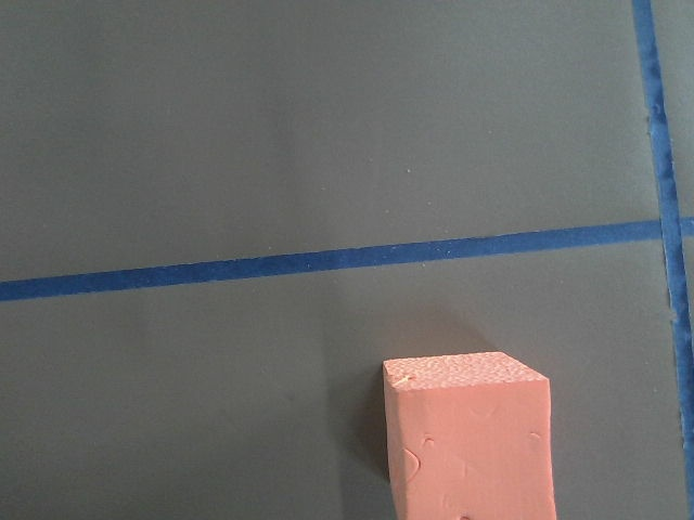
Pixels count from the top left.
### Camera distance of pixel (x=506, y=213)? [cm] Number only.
25.1

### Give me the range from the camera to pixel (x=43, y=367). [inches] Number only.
9.8

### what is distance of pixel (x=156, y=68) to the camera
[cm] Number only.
25.0

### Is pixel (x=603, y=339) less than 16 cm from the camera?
no

